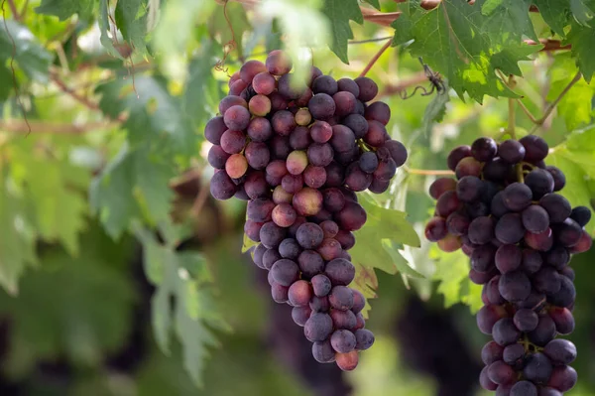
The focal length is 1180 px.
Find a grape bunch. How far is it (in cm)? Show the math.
Position in the image: (305, 188)
Edges: (279, 51), (344, 369)
Size in pixels = sqrt((344 - 279)**2 + (369 - 51)**2) = 325 px
Actual size ~ 20.5 cm
Depth = focal length * actual size / size in pixels = 1180 * 20.5 / 325 = 74.4 cm
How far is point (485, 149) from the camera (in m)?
0.826
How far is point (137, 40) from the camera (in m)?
0.773
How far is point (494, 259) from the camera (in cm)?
81.0
